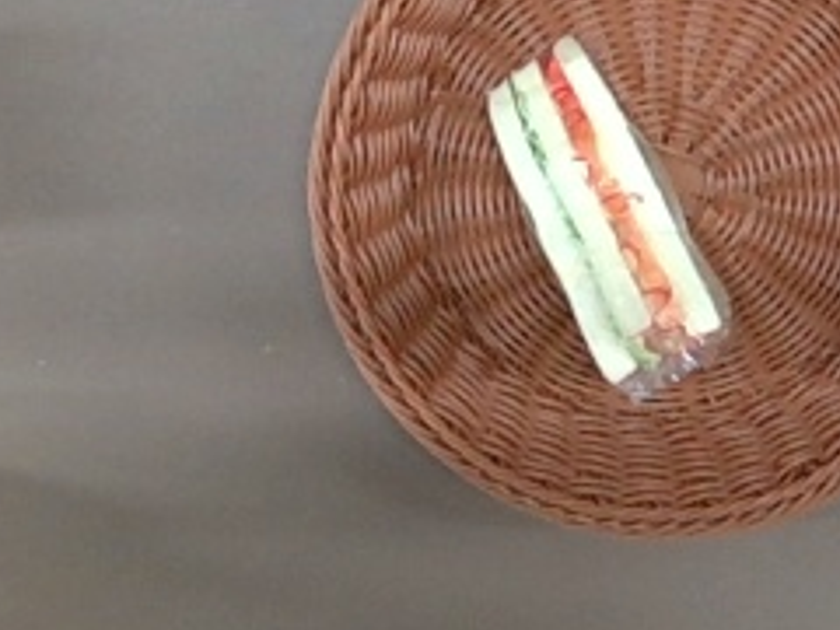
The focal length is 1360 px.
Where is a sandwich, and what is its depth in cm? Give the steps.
Position in the image: (642, 288)
Edges: (543, 251), (664, 187)
Span in the image = √((664 - 543)² + (251 - 187)²) = 137 px
Actual span ≈ 5.2 cm
Distance from the camera = focal length × actual span / span in the image = 1360 × 5.2 / 137 = 51.6 cm
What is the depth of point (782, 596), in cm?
64.5
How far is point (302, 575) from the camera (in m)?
0.643
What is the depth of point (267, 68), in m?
0.601
